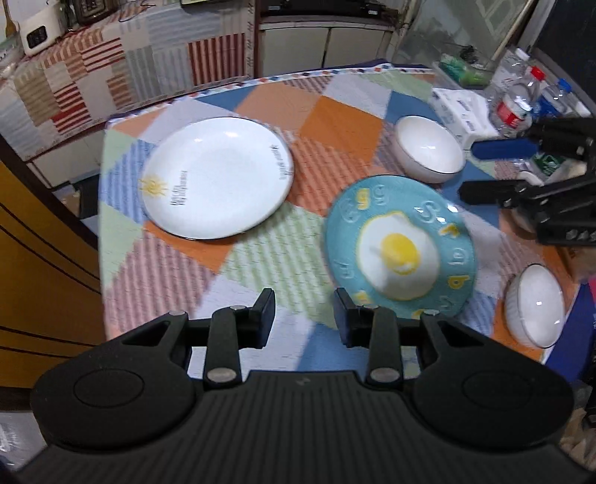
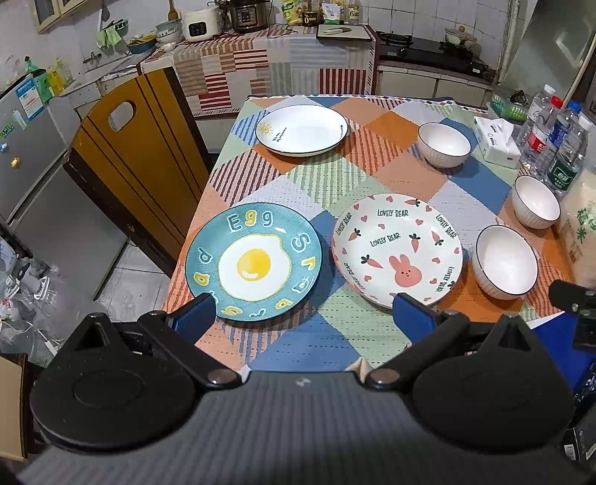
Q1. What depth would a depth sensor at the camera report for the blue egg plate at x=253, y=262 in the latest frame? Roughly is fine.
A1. about 0.40m

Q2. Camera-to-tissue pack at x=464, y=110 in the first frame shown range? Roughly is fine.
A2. about 0.43m

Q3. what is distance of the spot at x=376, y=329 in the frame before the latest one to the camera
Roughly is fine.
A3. about 0.08m

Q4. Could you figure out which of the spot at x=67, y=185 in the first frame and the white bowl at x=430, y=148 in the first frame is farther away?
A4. the spot at x=67, y=185 in the first frame

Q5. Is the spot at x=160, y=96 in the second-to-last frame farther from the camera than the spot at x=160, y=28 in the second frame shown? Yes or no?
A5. no

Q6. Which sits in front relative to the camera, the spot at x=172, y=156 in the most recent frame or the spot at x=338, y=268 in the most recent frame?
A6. the spot at x=338, y=268 in the most recent frame

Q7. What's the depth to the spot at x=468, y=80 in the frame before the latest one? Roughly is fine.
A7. about 0.46m

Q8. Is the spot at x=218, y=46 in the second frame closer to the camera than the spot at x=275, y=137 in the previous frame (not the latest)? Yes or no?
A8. no

